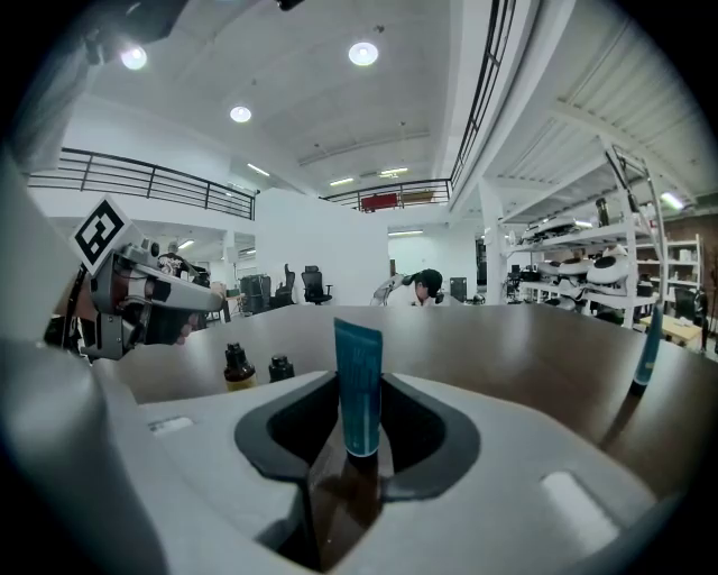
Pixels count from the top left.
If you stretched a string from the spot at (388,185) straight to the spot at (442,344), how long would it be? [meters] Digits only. 5.619
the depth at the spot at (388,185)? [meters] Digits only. 4.735
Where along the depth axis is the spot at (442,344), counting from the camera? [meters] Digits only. 0.306
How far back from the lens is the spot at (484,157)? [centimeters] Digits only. 172.6
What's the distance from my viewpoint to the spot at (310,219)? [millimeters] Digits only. 3823
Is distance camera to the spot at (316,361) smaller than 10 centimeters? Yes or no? No.
